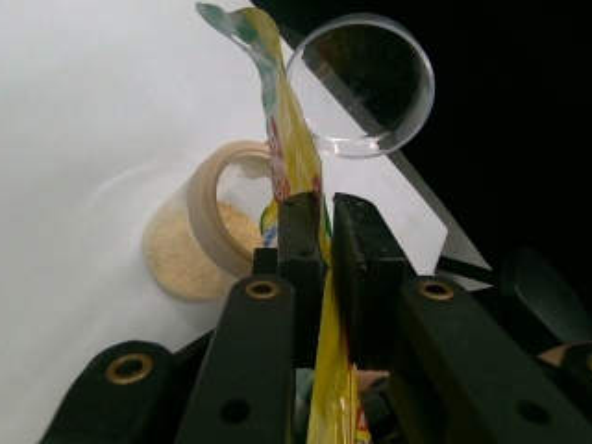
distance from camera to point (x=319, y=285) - 3 in
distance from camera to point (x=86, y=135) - 11 in
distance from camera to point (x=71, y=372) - 9 in
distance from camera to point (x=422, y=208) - 19 in
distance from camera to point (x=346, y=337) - 4 in
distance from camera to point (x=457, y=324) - 3 in
